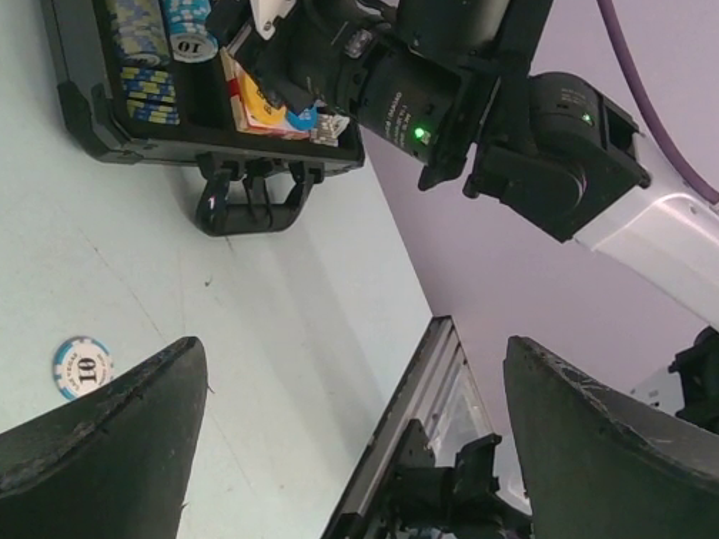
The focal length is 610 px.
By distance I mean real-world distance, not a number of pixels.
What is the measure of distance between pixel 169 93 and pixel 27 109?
86mm

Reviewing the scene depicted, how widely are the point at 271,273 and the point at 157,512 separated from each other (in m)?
0.456

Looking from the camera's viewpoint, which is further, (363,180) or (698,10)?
(363,180)

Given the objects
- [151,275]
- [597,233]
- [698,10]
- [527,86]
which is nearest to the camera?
[527,86]

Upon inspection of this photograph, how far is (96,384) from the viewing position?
0.380 metres

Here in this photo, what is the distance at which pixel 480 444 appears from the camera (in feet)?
2.023

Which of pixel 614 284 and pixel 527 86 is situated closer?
pixel 527 86

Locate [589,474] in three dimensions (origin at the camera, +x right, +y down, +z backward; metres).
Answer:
(0.035, 0.031, -0.093)

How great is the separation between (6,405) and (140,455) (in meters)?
0.281

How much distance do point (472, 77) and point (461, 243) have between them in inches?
21.76

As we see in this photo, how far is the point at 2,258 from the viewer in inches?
13.68

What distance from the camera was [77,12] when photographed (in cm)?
38.0

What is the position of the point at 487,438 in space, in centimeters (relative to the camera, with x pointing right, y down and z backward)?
(12.8, 16.9, -61.0)

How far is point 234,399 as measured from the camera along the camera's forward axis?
1.601 ft

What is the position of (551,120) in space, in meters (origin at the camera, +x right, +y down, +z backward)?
(0.096, -0.074, -0.305)

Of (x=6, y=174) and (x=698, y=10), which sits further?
(x=698, y=10)

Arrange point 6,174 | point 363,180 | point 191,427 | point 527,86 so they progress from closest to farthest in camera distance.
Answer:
point 191,427 < point 527,86 < point 6,174 < point 363,180

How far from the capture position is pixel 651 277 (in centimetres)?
35.1

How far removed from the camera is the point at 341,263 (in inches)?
26.64

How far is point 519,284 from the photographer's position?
2.768 ft

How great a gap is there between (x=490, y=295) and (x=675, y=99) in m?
0.341

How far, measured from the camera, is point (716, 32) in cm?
63.2

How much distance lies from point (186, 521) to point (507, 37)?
14.46 inches
